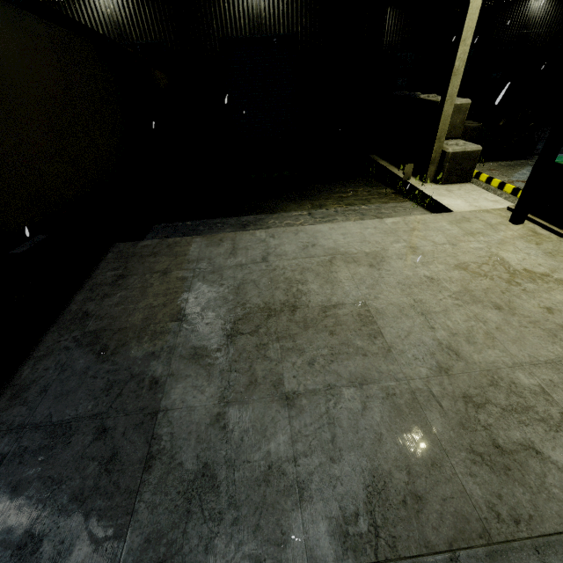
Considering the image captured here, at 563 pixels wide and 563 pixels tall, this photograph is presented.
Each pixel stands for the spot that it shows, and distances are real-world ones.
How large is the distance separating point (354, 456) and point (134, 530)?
5.66 feet

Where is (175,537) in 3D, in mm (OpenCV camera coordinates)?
(-747, 1807, 1983)

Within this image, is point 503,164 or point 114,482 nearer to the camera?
point 114,482

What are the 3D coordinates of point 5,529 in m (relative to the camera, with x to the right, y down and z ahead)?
(-2.03, 1.82, 2.07)

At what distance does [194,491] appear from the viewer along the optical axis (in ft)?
7.22

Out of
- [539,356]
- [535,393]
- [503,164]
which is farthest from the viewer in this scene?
[503,164]

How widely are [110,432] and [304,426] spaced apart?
180 centimetres

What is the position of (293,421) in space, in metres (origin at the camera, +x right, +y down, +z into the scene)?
(0.11, 1.30, 2.60)

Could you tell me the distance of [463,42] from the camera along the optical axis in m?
6.38

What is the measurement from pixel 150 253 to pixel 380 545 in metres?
5.10

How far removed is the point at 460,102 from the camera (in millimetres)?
7758

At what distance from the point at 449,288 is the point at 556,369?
1441 mm

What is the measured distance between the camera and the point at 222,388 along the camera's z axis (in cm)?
291

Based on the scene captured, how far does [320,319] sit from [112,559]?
2.77 metres

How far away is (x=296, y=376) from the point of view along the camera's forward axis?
299 cm

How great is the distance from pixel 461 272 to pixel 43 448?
5.45 m

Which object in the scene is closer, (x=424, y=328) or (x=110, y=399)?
(x=110, y=399)

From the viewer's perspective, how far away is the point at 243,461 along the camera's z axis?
2354mm

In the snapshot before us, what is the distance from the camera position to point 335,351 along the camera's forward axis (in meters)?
3.22

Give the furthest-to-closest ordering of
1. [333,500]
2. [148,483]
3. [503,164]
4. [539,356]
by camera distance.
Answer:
[503,164] > [539,356] > [148,483] > [333,500]

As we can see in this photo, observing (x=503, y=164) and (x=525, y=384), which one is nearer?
(x=525, y=384)

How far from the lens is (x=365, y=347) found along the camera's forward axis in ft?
10.6

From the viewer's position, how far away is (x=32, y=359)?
132 inches
